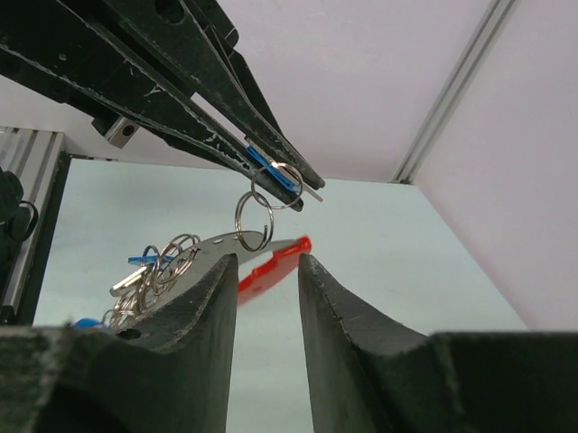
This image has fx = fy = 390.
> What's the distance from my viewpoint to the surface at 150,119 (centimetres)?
12.6 centimetres.
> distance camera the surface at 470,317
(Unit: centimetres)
60.9 centimetres.
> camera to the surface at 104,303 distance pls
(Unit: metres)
0.447 metres.
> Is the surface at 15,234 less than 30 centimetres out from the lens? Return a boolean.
False
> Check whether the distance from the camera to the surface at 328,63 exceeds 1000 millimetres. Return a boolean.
False
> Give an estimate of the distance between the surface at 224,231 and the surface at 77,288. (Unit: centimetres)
22.2 centimetres.
